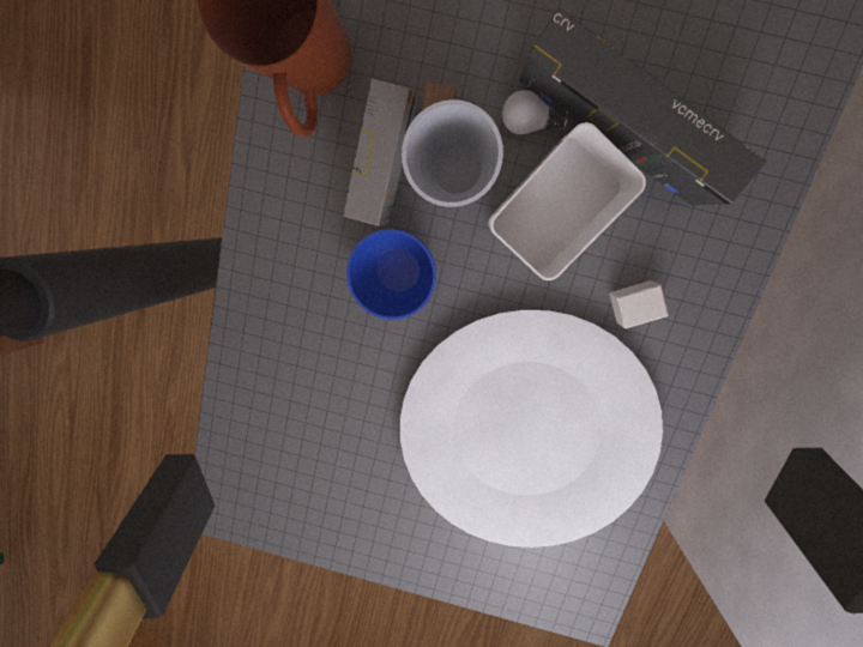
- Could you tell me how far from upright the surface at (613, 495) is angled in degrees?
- 80 deg
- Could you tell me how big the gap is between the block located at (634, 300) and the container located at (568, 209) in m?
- 0.060 meters
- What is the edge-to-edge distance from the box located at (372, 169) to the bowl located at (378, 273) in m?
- 0.004 meters
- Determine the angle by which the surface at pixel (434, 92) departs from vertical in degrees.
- 90 deg
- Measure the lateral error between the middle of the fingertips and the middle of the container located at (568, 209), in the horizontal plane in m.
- 0.090 meters
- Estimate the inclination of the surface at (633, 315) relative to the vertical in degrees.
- 90 deg
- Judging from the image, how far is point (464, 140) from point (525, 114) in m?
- 0.056 meters
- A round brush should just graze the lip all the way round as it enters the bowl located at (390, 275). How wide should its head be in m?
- 0.076 meters
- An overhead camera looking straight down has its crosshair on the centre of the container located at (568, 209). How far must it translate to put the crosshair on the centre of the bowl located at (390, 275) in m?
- 0.159 meters
